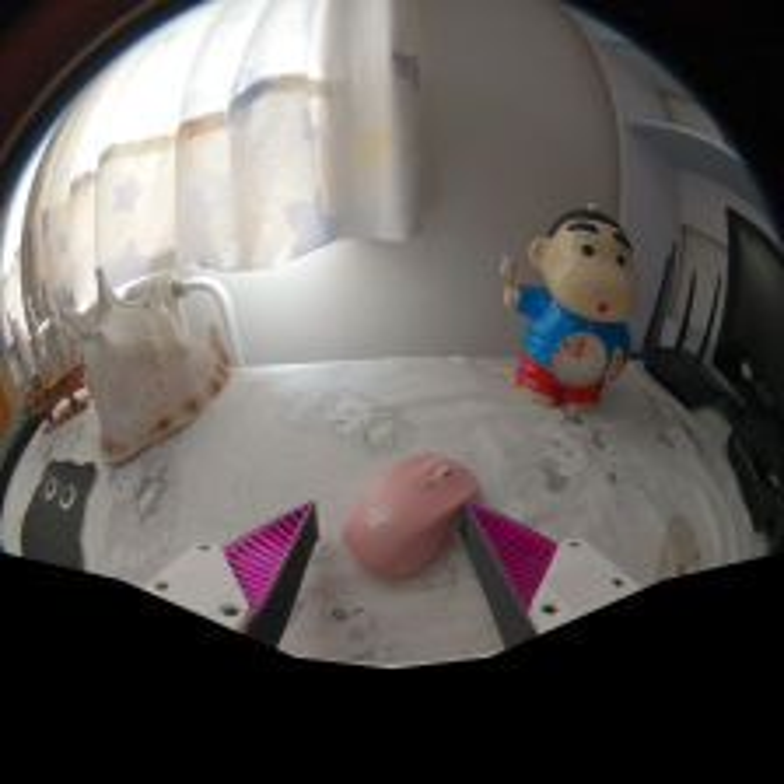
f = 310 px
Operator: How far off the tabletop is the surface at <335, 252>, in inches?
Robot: 4
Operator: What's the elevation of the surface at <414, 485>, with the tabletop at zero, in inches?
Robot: 1
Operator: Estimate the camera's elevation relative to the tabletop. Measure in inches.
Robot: 8
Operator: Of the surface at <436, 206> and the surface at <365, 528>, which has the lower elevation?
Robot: surface at <365, 528>
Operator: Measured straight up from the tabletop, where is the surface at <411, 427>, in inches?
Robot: 0
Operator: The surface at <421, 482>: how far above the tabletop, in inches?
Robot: 1
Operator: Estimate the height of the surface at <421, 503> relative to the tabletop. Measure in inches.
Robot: 1
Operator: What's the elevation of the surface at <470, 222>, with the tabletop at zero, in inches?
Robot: 6
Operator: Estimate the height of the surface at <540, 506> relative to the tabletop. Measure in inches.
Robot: 0
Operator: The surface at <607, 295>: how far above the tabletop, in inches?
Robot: 6
